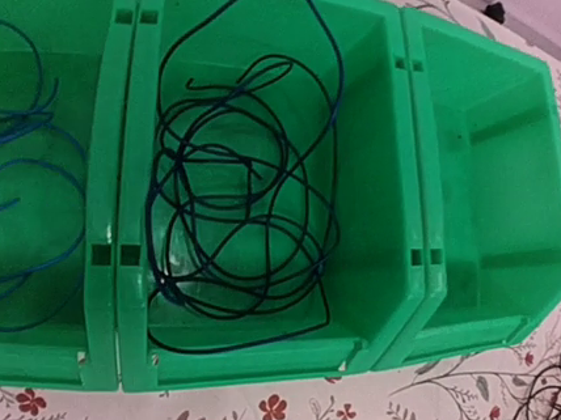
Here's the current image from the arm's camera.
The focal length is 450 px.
less depth (the surface at (498, 186) vs the surface at (501, 18)):
the surface at (498, 186)
the surface at (509, 249) z-depth:
262 millimetres
nearer the camera, the surface at (341, 399) or the surface at (279, 347):
the surface at (279, 347)
camera-to-surface at (0, 98) distance:
199 millimetres
depth at the surface at (159, 173):
221 millimetres
